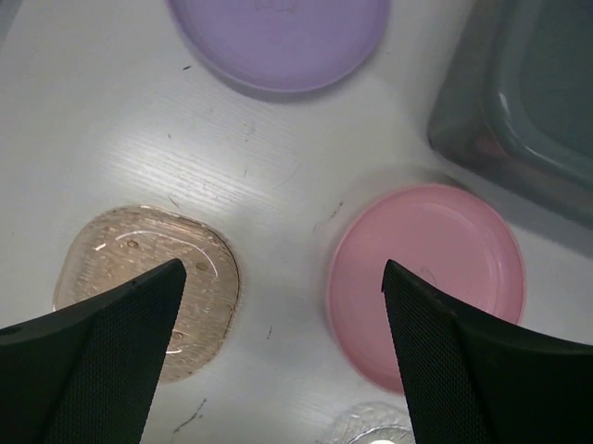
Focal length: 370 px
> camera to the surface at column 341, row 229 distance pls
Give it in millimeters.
Roughly 344 millimeters from the viewpoint.
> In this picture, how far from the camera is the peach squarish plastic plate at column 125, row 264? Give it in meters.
Its depth is about 0.312 meters.
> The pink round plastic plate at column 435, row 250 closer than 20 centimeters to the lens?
no
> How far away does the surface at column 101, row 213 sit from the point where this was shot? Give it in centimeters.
Around 31.1 centimeters.
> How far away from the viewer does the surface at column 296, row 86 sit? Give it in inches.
The depth is 12.6 inches.
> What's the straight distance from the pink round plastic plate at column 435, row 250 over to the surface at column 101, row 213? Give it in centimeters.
Around 31.0 centimeters, point to point.
